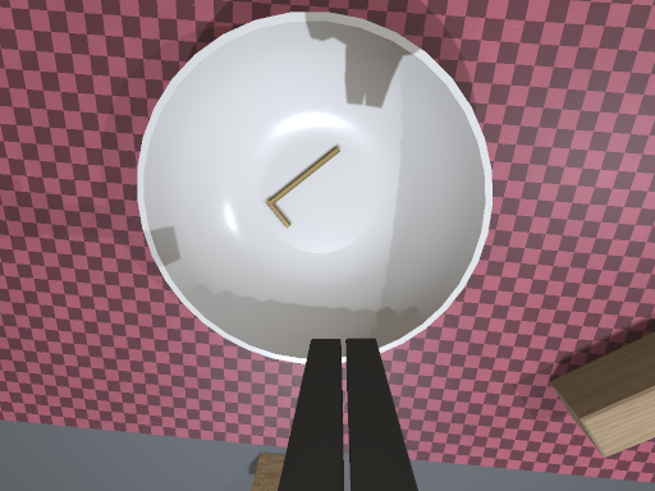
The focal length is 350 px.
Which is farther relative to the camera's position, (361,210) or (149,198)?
(361,210)

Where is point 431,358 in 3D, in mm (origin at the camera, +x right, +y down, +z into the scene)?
(67, 73, 223)

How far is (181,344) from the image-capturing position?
229 millimetres

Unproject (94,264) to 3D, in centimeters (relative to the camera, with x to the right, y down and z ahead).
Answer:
(-14.4, 1.1, 21.3)

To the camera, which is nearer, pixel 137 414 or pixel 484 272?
pixel 484 272

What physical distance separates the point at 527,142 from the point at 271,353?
0.171 meters

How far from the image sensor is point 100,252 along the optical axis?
210 mm

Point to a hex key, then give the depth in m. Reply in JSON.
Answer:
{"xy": [296, 183], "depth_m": 0.185}

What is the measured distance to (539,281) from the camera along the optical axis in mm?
203

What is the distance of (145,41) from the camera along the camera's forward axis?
0.173 meters

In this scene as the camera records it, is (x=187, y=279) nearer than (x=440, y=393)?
Yes

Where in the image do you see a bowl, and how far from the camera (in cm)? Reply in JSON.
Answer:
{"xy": [347, 218], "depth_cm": 19.2}

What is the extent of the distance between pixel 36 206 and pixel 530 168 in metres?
0.279

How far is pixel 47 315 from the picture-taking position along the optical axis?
22.6cm

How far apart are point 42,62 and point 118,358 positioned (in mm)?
180

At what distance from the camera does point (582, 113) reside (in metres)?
0.174

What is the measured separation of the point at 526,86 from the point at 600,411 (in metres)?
0.179

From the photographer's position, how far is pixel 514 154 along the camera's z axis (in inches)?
7.14

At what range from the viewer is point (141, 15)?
169 mm

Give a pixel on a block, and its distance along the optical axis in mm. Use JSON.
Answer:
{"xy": [613, 397], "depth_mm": 193}
